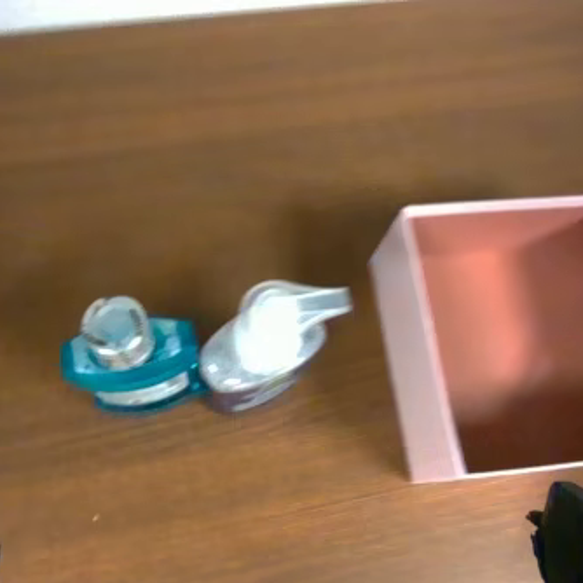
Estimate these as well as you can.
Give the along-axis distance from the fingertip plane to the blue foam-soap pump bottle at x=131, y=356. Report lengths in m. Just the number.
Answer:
0.178
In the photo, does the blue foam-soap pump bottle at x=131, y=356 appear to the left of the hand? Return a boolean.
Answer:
true
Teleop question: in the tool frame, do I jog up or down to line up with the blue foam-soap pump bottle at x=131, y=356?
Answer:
down
